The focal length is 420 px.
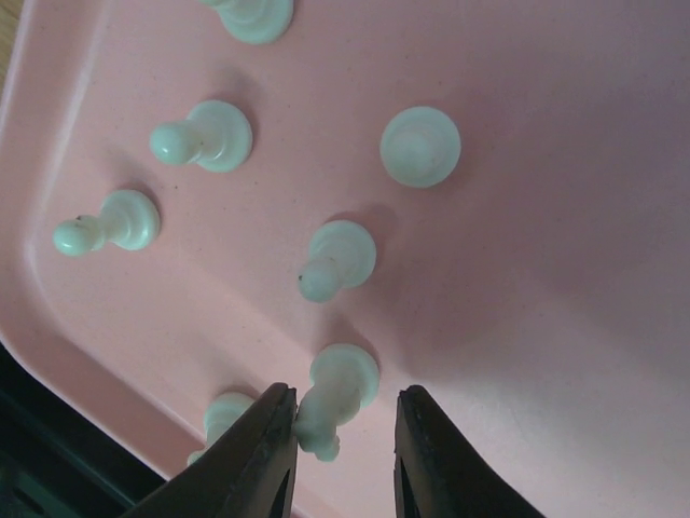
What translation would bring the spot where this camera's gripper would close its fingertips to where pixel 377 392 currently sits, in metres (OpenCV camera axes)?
(0.007, 0.000, 0.013)

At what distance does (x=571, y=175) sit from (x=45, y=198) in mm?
133

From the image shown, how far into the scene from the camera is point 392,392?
10.8 centimetres

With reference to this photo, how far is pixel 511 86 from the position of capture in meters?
0.08

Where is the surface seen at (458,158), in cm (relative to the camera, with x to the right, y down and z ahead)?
(2.3, -2.0, 8.4)

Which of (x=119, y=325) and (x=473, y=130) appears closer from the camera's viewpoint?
(x=473, y=130)

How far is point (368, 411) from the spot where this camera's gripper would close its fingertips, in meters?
0.02

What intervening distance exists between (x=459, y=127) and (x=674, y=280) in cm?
5.2

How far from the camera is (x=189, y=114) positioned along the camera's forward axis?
9.3 centimetres

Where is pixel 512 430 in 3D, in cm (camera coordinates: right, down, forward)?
(4.1, 4.2, 10.2)

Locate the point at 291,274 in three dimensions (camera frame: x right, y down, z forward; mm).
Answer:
(-13, 4, 104)

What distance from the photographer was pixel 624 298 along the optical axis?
0.09 metres

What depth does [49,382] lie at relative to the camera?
0.12 meters

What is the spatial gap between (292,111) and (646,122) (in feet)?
0.22

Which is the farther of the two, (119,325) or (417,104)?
(119,325)

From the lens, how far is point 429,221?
9.1 centimetres

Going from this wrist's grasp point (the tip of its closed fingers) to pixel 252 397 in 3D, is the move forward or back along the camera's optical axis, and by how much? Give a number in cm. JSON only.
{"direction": "forward", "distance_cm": 2.5}

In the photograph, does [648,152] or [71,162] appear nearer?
[648,152]

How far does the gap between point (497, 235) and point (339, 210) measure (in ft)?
0.11

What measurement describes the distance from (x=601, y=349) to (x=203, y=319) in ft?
0.32

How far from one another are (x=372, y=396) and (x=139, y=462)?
118 millimetres

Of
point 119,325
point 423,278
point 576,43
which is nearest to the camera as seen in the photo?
point 576,43

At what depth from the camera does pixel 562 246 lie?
0.09 m

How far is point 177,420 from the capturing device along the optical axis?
132mm

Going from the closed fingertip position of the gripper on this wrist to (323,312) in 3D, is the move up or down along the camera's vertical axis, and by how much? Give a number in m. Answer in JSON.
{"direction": "up", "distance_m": 0.020}

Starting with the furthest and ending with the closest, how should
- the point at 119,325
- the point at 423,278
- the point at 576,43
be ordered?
the point at 119,325
the point at 423,278
the point at 576,43

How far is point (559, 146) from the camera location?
0.263ft
